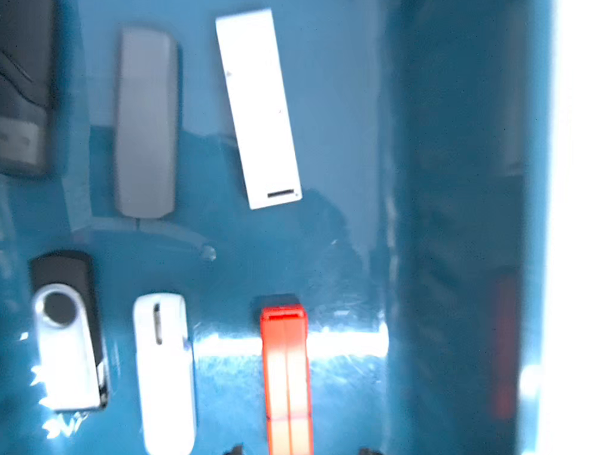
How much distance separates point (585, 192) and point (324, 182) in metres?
0.10

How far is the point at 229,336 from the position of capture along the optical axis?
14.3 centimetres

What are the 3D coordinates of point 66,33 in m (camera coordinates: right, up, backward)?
(-0.072, 0.055, -0.125)

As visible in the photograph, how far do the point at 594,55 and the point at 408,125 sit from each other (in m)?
0.07

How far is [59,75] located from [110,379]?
0.314 ft

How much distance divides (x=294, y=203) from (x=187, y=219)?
36mm

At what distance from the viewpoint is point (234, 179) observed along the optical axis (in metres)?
0.14

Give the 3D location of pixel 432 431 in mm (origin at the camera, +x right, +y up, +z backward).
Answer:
(41, -61, -126)

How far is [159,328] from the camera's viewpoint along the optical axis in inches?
5.29

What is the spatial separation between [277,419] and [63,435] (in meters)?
0.08

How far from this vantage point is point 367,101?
134mm

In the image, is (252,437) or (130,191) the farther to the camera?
(252,437)

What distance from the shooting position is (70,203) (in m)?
0.13

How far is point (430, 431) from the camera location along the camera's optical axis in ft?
0.42

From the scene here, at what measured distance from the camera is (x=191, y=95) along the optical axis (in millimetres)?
131

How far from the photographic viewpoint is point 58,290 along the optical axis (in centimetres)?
12.8

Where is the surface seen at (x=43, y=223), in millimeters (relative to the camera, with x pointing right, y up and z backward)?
(-85, 1, -132)

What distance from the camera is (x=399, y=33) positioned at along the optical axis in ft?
0.42

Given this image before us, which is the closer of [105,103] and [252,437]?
[105,103]

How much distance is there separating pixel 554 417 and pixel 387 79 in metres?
0.14

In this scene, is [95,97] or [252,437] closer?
[95,97]
